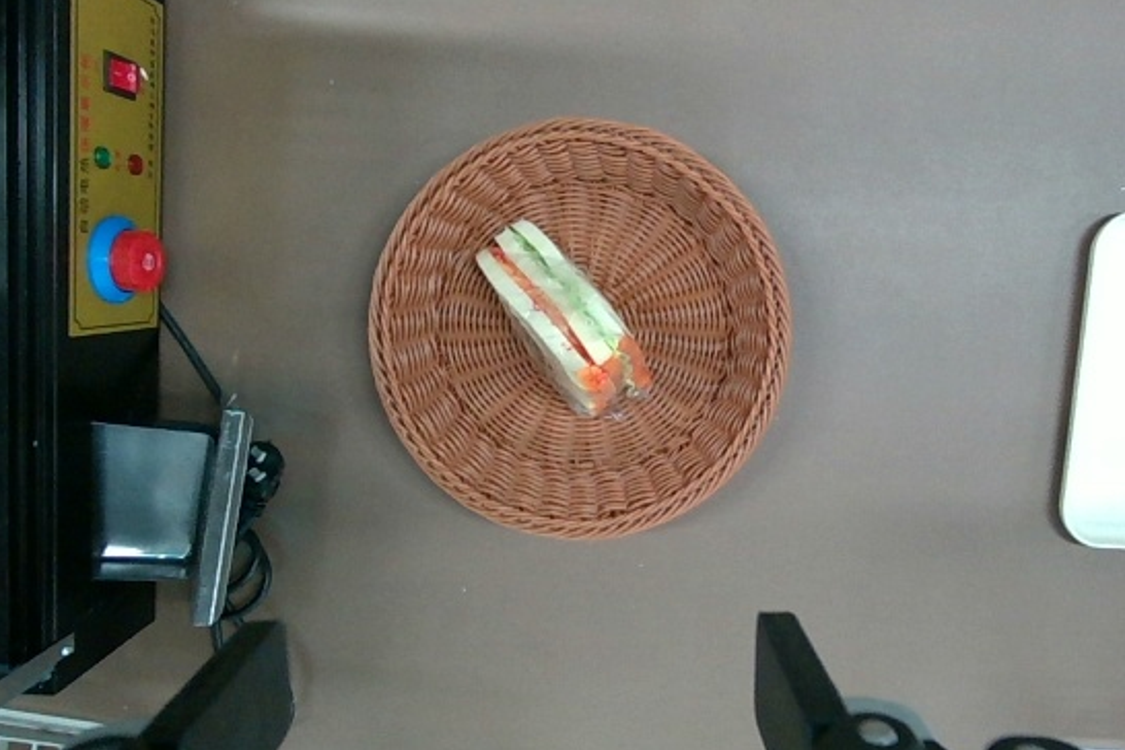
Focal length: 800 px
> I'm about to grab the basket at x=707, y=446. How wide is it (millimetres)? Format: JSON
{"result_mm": 292}
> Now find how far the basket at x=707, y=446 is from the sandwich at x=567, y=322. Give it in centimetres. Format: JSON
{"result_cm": 15.3}
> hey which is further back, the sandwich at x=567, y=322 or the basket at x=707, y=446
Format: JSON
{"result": "basket"}
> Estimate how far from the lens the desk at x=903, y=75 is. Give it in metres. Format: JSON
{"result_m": 0.598}
